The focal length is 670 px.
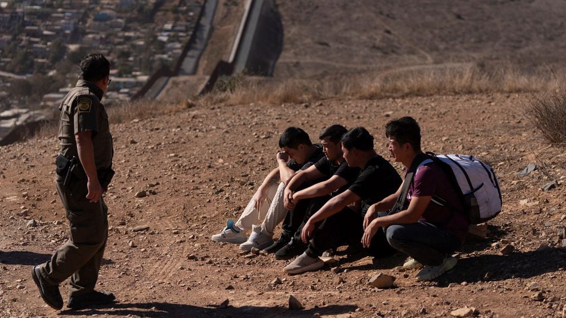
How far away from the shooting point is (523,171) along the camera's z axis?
7.00 m

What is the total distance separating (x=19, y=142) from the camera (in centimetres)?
1216

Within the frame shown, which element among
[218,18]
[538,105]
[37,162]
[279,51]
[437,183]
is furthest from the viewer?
[218,18]

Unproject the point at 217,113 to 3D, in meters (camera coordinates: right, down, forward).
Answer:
(-1.18, -0.82, 12.08)

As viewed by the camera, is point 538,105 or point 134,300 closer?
point 134,300

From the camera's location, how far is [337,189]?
5391 mm

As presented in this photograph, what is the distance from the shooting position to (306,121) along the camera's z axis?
11023 millimetres

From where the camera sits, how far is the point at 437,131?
980 centimetres

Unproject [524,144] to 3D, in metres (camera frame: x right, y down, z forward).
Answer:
(2.99, -0.18, 8.36)

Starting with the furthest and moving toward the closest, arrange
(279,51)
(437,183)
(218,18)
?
(218,18) → (279,51) → (437,183)

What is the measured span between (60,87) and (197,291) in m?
37.5

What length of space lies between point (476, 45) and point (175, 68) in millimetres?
18869

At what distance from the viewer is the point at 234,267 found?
5.69 meters

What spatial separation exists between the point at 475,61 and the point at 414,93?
16.4m

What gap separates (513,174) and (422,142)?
2.30 meters

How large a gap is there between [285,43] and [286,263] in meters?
37.5

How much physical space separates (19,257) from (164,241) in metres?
1.31

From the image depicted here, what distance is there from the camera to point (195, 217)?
7.27 meters

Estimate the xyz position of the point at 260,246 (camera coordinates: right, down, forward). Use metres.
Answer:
(-0.20, 0.79, 6.05)

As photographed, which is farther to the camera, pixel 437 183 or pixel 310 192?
pixel 310 192

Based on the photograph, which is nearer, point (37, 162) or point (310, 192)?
point (310, 192)

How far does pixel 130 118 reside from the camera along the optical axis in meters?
12.7

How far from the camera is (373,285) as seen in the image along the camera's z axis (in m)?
4.70
